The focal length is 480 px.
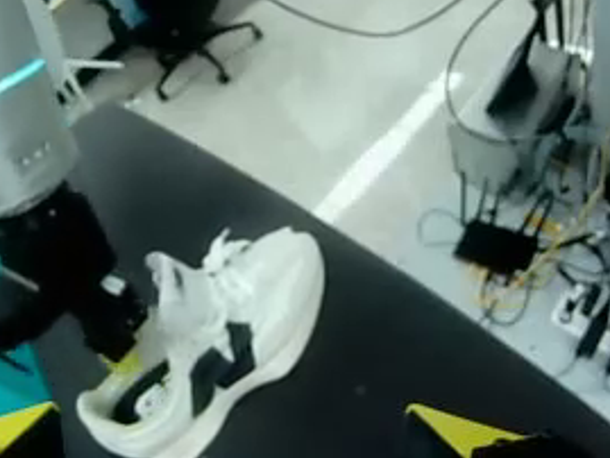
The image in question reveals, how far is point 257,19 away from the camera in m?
2.671

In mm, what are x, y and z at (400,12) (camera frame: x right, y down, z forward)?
(498, -1059, 2173)

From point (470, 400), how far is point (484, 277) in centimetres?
80.5

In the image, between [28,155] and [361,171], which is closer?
[28,155]

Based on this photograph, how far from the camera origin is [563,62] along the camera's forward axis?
3.697ft

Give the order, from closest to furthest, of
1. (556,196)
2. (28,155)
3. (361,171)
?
(28,155)
(556,196)
(361,171)

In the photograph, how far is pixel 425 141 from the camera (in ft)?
5.286

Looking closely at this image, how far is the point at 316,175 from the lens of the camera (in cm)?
170.4

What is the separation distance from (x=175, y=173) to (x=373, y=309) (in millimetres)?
402

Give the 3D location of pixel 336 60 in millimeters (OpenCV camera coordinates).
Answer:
(161, -774, 2114)

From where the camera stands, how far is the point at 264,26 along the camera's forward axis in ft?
8.454

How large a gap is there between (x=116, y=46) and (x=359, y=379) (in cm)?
337.8

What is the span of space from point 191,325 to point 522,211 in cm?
102.8

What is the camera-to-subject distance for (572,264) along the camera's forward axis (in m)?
1.036

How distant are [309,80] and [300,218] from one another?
1.650 meters

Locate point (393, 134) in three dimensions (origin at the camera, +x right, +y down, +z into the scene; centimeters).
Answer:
(32.3, -33.5, 168.6)

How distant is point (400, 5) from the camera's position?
221.0 centimetres

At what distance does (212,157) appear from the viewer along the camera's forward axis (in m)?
0.707

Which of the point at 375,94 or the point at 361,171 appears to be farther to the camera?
the point at 375,94

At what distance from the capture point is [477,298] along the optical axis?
3.631 feet

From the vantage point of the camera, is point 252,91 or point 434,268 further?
point 252,91

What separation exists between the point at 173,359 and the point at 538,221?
1.037 metres

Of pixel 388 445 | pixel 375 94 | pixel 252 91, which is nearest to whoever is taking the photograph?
pixel 388 445
